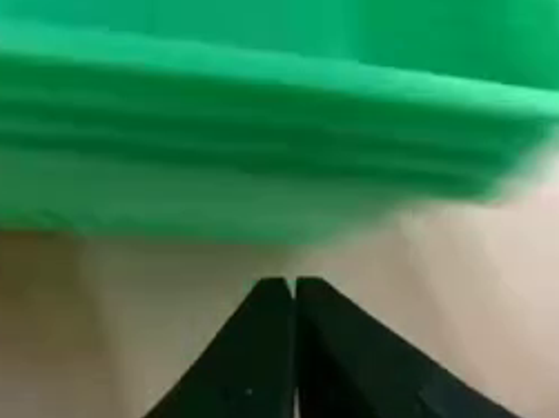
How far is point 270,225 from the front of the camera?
12.9 cm

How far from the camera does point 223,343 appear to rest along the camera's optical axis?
8.1cm

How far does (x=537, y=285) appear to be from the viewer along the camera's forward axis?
0.544 ft

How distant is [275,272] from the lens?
0.15m

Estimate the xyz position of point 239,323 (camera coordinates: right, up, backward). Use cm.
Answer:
(-0.5, -1.4, -8.6)

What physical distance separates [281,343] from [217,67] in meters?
0.03

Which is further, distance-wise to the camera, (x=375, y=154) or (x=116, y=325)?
(x=116, y=325)

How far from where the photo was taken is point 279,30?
0.551ft

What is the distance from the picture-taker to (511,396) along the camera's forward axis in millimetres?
152

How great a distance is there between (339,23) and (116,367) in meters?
0.10

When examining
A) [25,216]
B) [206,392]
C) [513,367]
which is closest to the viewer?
[206,392]

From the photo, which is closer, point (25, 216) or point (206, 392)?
point (206, 392)

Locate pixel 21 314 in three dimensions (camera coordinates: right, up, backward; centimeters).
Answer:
(-4.8, -2.0, -13.2)

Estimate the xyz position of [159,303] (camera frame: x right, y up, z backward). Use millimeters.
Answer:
(-24, -18, -140)

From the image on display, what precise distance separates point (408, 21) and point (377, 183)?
62 millimetres

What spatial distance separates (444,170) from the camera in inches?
3.72

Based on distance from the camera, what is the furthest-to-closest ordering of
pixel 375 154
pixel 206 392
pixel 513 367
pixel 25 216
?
pixel 513 367 → pixel 25 216 → pixel 375 154 → pixel 206 392

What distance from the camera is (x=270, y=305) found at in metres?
0.09

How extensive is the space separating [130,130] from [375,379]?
3.8cm

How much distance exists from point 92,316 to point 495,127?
0.275ft

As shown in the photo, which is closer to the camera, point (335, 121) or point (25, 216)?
point (335, 121)

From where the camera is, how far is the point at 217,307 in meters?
0.14
